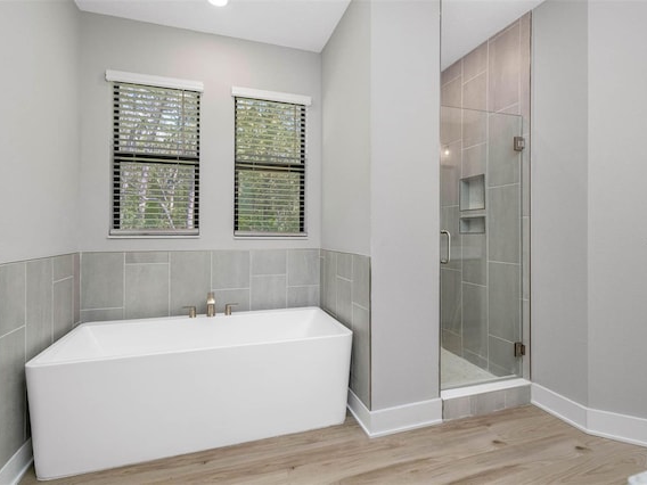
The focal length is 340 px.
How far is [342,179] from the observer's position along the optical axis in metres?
2.48

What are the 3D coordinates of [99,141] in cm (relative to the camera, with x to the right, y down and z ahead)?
(-160, -72, 245)

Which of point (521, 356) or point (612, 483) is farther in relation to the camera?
point (521, 356)

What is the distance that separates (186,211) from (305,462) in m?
1.90

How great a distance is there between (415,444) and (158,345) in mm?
1793

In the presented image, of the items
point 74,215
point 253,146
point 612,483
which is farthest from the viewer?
point 253,146

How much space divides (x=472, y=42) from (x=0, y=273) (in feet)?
11.4

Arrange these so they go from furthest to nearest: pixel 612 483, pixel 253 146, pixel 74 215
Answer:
pixel 253 146
pixel 74 215
pixel 612 483

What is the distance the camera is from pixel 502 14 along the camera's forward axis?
2473 mm

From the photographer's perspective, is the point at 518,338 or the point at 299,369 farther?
the point at 518,338

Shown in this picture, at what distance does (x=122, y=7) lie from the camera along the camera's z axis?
2.37 metres

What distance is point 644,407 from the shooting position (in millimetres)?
1903

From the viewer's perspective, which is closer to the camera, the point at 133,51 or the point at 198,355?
the point at 198,355

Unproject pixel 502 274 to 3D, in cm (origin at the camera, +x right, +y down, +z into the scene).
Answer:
(132, 24, 253)

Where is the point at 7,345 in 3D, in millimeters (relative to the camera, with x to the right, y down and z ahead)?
(-1460, 476, 1580)

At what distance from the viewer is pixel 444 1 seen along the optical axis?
2341mm

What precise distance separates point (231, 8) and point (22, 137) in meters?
1.55

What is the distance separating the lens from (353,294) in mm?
2278

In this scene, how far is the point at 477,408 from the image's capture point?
226 centimetres

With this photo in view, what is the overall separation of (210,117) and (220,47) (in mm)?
565

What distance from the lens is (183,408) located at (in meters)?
1.82

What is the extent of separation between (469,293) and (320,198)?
1394mm

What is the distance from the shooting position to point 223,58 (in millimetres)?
2698
